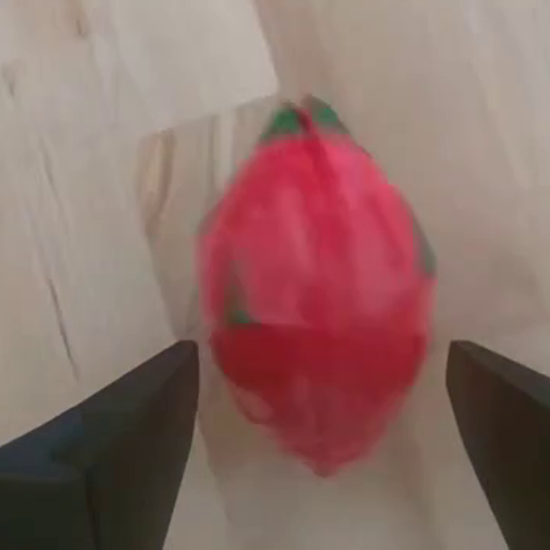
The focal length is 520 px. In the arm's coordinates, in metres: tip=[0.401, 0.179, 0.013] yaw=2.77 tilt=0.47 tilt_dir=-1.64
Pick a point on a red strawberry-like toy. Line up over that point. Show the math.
Red strawberry-like toy: at (315, 282)
Where the gripper would land: (334, 357)
Error right in the image ≈ -0.001 m
Error up in the image ≈ 0.014 m
Image right, in the arm's axes = (cos(yaw), sin(yaw)) = (cos(2.77), sin(2.77)) = (-0.932, 0.363)
Image up, in the arm's axes = (-sin(yaw), cos(yaw)) = (-0.363, -0.932)
Move = error right × image right + error up × image up = -0.001 × (-0.932, 0.363) + 0.014 × (-0.363, -0.932) = (-0.004, -0.013) m
New position = tip + move = (0.401, 0.179) + (-0.004, -0.013) = (0.397, 0.166) m
Length of the move = √((-0.004)² + (-0.013)²) = 0.014 m
Already lined up (within 0.02 m)? 0.014 < 0.02, so yes
